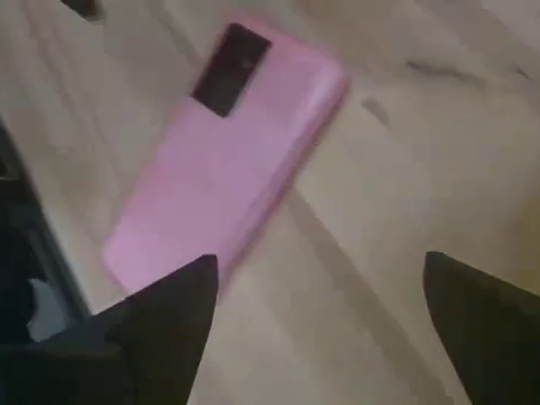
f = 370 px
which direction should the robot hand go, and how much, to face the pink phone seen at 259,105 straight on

Left: 2 centimeters / up: 4 centimeters.

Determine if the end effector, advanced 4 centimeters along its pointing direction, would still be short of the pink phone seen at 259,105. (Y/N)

Y.

